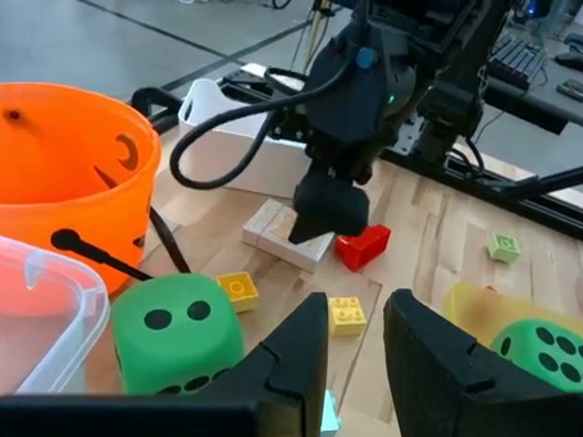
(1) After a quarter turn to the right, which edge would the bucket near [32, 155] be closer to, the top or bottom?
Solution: top
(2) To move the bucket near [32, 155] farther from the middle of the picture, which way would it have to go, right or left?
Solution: left
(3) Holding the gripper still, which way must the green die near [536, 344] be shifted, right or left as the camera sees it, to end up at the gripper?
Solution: left
